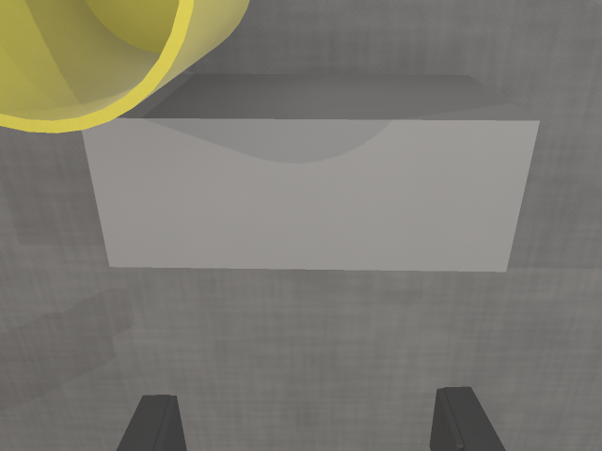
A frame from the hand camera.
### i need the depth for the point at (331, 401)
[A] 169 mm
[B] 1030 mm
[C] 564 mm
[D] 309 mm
[D] 309 mm

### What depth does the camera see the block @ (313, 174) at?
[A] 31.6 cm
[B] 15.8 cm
[B] 15.8 cm

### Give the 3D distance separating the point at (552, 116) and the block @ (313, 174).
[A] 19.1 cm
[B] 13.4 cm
[B] 13.4 cm

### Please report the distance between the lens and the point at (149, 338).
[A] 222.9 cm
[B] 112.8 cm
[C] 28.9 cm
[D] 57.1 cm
[C] 28.9 cm

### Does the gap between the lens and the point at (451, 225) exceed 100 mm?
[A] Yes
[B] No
[A] Yes

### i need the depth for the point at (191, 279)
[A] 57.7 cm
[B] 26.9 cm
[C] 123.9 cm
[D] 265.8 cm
[B] 26.9 cm

